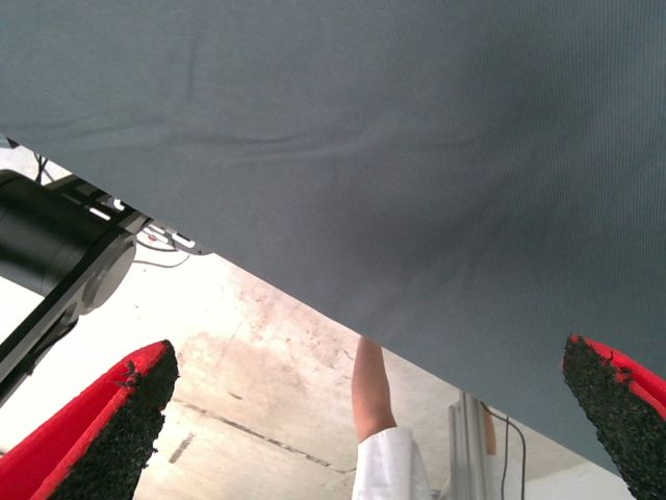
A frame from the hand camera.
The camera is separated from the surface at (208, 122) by 18 cm.
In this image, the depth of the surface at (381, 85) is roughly 16 cm.
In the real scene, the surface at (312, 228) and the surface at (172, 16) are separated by 11 cm, point to point.
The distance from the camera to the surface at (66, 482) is 6 cm.
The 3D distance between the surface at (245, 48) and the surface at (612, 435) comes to 17 cm.
